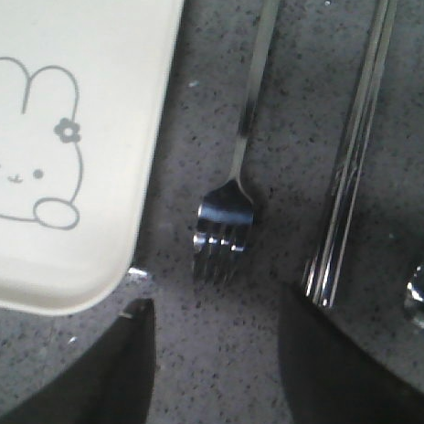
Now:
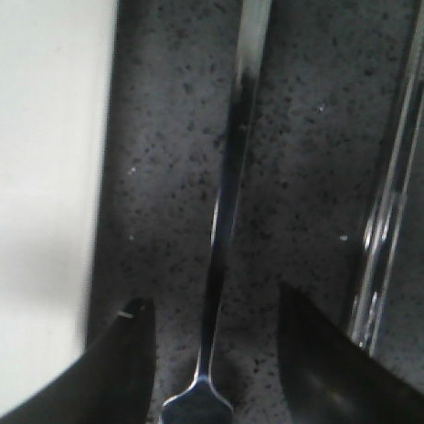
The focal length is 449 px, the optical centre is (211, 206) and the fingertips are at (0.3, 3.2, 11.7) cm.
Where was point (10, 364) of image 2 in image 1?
[97, 167]
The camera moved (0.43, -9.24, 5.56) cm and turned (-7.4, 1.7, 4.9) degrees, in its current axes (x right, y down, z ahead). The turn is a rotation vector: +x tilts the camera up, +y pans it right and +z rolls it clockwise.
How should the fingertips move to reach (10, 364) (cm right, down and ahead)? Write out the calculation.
Same point in image 1: (97, 167)
Lens distortion: small
With the camera's turn undone = (97, 167) rotated by (7.4, -1.7, -4.9) degrees = (75, 118)
Shift in y = 118 - 364 = -246 px
Pixels from centre = 118 - 206 = -88 px
Depth = (focal length · move down - pixels from centre · move ahead) / shift = (449 · (-9.24) - (-88) · 5.56) / (-246) = (-4148.76 - (-489.28)) / (-246) = -3659.48 / (-246) = 14.9 cm
Right of the camera = (x - centre x) · depth / focal length = (10 - 211) · 14.9 / 449 = -6.7 cm
Down from the camera = (y - centre y) · depth / focal length = (364 - 206) · 14.9 / 449 = 5.2 cm
From the fingertips = (right, down, depth) - fingertips = (-6.7, 5.2, 14.9) - (0.3, 3.2, 11.7) = (-7.0, 2.0, 3.2) cm
Would the fingertips close on that exact spot? no
